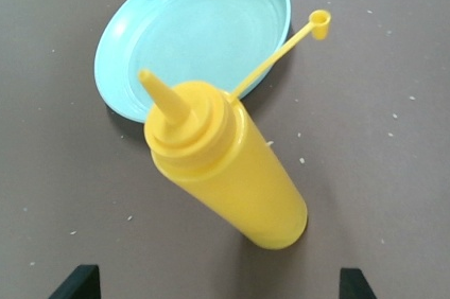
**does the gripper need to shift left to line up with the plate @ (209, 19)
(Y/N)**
Y

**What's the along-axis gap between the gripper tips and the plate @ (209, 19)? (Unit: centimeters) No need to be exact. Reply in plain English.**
To be level with the plate @ (209, 19), the gripper must still advance 27 centimeters.

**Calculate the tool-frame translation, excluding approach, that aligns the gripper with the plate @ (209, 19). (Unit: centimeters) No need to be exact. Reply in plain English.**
In gripper coordinates, pointing the fingers straight at the plate @ (209, 19) calls for a shift of 3 centimeters left and 14 centimeters up.

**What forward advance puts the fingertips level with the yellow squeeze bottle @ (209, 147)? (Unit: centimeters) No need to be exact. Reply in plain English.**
The forward offset of the yellow squeeze bottle @ (209, 147) from the gripper's fingertips along the gripper's axis is 1 centimeter.

